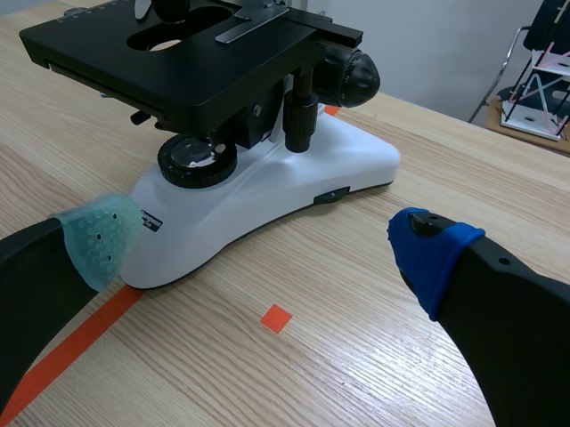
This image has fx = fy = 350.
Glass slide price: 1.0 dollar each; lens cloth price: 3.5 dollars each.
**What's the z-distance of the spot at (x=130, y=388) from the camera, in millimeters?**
247 millimetres.

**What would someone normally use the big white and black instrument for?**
It is used to look at very small things up close.

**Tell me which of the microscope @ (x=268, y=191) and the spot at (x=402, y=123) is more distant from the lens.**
The spot at (x=402, y=123).

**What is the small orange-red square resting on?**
It is on the light wood-grain tabletop.

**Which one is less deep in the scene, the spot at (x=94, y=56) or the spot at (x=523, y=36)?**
The spot at (x=94, y=56).

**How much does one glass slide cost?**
1.0 dollar

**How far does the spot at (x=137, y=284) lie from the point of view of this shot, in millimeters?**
281 millimetres.

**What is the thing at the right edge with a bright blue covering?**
It is a black gripper finger with a blue cover on its tip.

